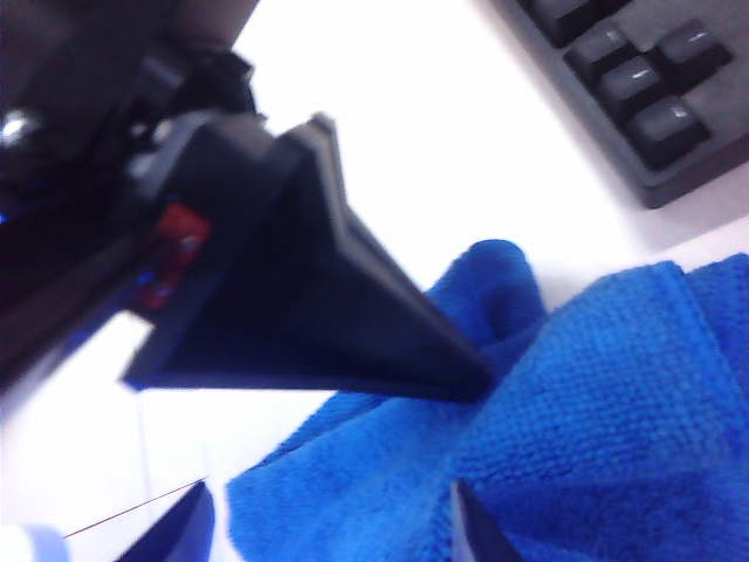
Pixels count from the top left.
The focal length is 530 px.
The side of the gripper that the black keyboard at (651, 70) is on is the right.
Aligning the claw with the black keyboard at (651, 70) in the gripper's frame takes 9.5 centimetres to the right and 4.8 centimetres up.
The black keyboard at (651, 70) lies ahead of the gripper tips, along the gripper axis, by 12.4 centimetres.
